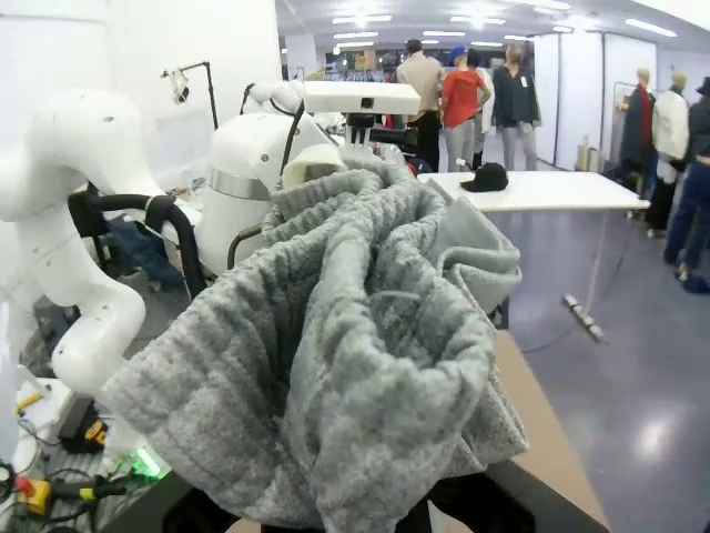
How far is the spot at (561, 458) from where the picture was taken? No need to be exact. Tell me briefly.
Roughly 0.6m.
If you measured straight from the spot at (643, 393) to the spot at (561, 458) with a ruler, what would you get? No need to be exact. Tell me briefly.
Just about 1.6m.
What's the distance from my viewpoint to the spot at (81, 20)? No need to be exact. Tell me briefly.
Roughly 2.6m.
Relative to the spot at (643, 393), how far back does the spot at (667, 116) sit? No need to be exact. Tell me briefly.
The spot at (667, 116) sits 0.8m further back.
